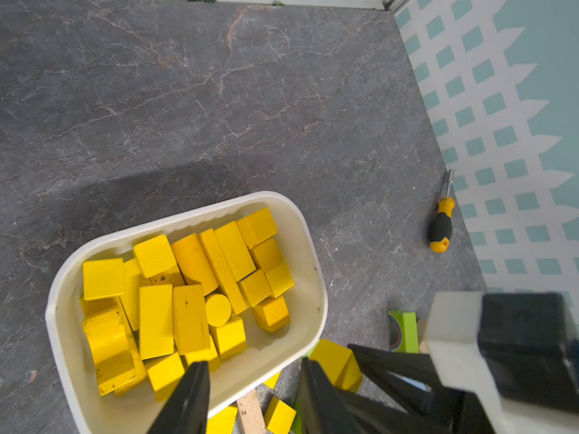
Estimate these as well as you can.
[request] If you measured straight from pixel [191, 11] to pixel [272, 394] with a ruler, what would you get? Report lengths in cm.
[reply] Approx. 46.3 cm.
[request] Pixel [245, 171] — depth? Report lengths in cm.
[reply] Approx. 35.9 cm.
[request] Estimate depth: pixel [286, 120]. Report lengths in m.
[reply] Approx. 0.411 m.
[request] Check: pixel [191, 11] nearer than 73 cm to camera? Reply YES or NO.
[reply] YES.
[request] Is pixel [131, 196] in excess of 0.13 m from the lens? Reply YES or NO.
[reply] YES.
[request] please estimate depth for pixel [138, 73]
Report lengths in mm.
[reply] Approx. 301 mm.
